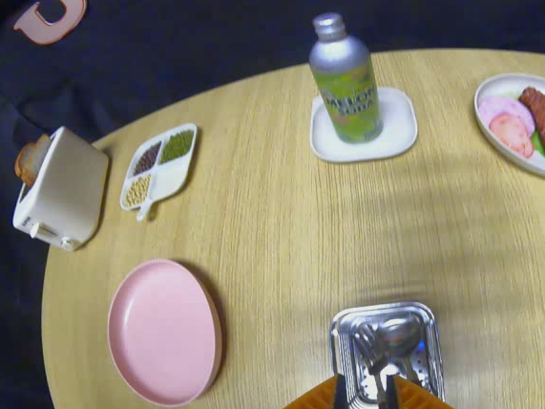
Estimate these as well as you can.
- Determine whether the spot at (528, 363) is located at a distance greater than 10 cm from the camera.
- yes
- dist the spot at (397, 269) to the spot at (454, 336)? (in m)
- ~0.10 m
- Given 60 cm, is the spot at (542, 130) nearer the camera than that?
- yes
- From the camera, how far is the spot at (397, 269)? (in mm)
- ~291 mm
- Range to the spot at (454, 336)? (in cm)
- ~23 cm
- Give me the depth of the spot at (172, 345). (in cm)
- ~35 cm
